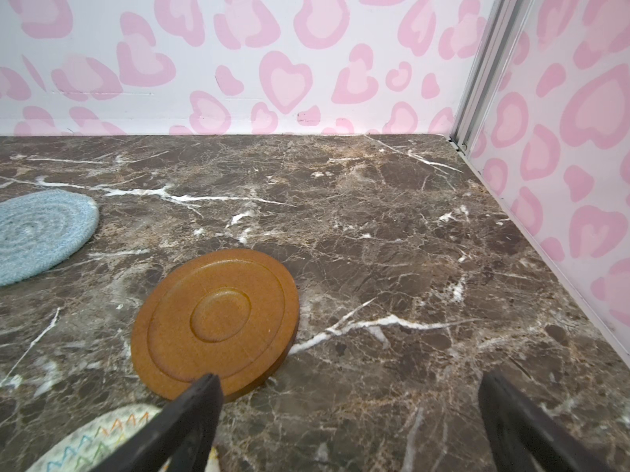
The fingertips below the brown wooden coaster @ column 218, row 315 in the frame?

yes

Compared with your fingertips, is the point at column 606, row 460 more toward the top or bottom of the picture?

bottom

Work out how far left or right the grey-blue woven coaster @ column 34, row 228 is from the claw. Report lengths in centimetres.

left by 27.0 cm

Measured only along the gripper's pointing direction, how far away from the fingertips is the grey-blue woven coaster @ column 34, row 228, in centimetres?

15.0 cm

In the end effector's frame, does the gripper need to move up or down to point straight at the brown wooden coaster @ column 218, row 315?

down

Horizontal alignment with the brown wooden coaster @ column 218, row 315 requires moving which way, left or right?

left

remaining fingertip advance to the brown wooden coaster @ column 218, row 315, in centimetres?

8.4 cm

